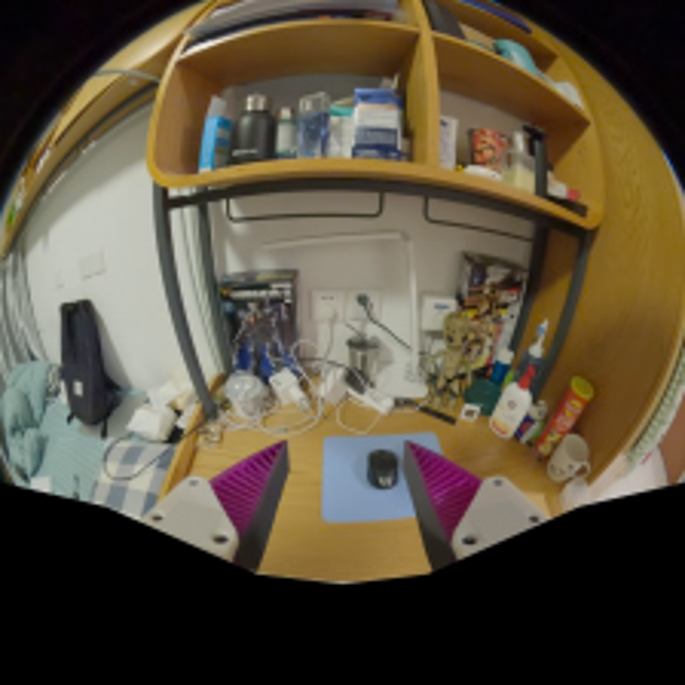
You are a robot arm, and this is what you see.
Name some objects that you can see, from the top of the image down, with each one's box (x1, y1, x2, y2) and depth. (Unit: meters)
black bottle: [229, 95, 275, 165], 0.289 m
blue mouse pad: [321, 431, 440, 523], 0.458 m
black computer mouse: [367, 450, 398, 489], 0.475 m

